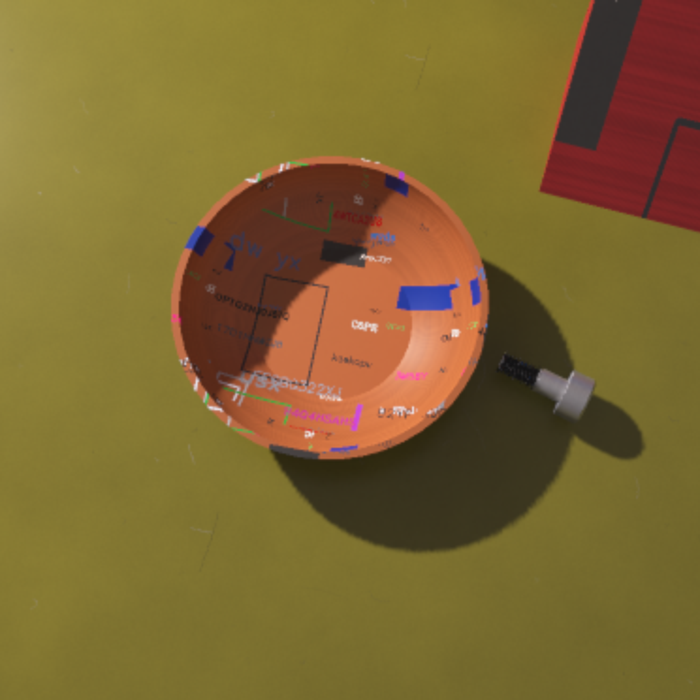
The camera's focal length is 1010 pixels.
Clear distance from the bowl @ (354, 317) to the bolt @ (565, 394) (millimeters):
12 mm
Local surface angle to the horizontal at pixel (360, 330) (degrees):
0°
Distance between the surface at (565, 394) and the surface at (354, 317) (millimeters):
72 mm
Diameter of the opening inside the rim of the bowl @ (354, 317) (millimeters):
91 mm
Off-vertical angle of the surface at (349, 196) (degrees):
43°
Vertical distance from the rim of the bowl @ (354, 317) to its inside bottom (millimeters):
22 mm
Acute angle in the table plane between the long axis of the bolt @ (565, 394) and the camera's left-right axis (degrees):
27°
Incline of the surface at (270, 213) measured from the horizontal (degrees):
46°
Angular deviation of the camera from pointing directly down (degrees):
15°
